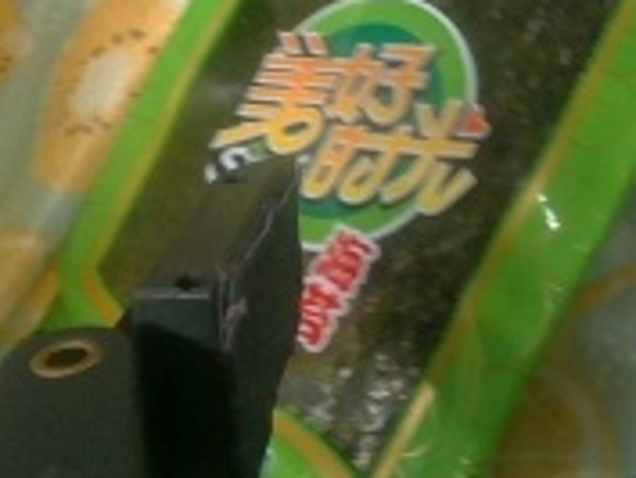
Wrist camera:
**Between the spot at (246, 292) and the spot at (357, 109), how much farther out is the latter? No need to be exact. Say it as you would aloud.**
sixty-three millimetres

**Between the spot at (238, 447) and the green seaweed packet seen at (422, 167), how much farther out is the latter? No need to be exact. Say it as you would aloud.**
fifty-seven millimetres

**Between the spot at (188, 451) and the spot at (1, 296), how much farther out is the latter? No need to be exact. Say it as you would aloud.**
ninety-four millimetres

**What's the depth of the spot at (26, 300) in this frame? No need to be exact. Say it as you would aloud.**
one hundred seventy-four millimetres

**Depth to the spot at (371, 116), please. No need to be exact. Say it as you would aloud.**
one hundred forty-two millimetres

**dist the spot at (246, 292) to the green seaweed packet seen at (422, 167)? No need to be exact. Say it as you would aloud.**
sixty-four millimetres

**The spot at (357, 109) to the spot at (188, 451), how far? No need to be exact. Say it as you would aloud.**
eighty-one millimetres

